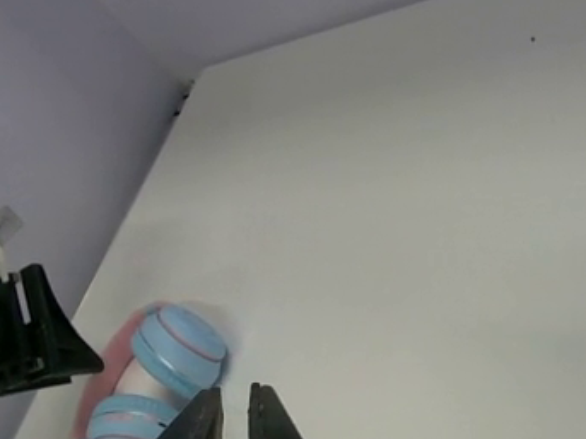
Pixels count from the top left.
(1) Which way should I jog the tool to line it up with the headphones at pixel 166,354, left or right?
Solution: left
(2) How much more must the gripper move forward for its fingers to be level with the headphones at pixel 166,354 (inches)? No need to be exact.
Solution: 10 in
